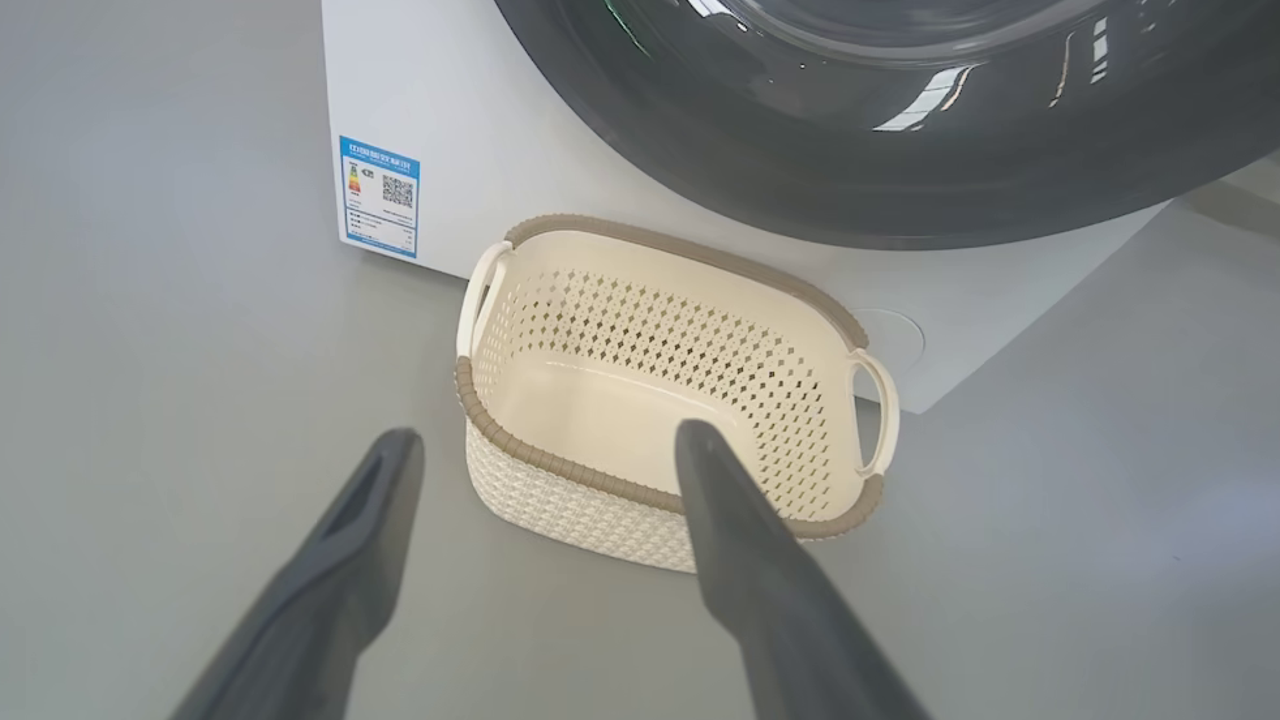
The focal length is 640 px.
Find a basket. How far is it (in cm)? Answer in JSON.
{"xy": [634, 333], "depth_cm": 54.5}
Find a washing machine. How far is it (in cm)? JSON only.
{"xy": [888, 81], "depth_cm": 34.6}
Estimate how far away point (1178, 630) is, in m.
0.532
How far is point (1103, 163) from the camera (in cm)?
33.8
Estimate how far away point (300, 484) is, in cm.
44.0
